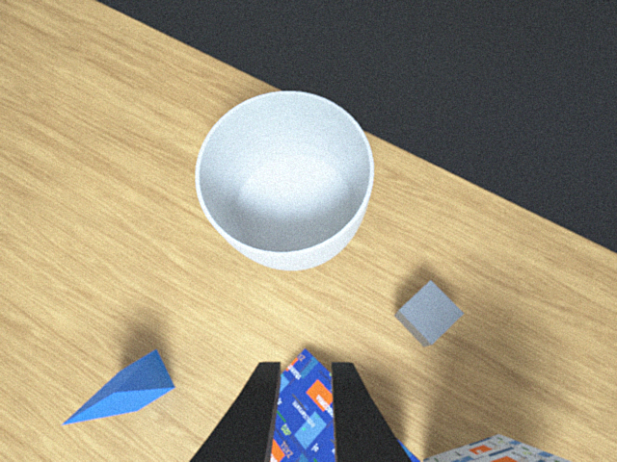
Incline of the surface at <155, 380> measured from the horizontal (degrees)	90°
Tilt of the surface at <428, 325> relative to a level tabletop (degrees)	0°
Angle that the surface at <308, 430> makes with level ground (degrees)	39°
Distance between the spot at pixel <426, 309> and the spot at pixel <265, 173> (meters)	0.264 m
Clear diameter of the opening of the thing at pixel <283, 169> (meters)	0.174 m
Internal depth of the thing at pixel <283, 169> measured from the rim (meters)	0.125 m
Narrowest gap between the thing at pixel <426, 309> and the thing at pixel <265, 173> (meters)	0.090 m
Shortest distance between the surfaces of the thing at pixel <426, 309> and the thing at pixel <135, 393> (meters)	0.266 m
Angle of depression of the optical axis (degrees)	73°
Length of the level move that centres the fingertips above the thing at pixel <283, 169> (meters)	0.203 m
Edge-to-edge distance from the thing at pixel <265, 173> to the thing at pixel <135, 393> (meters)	0.152 m
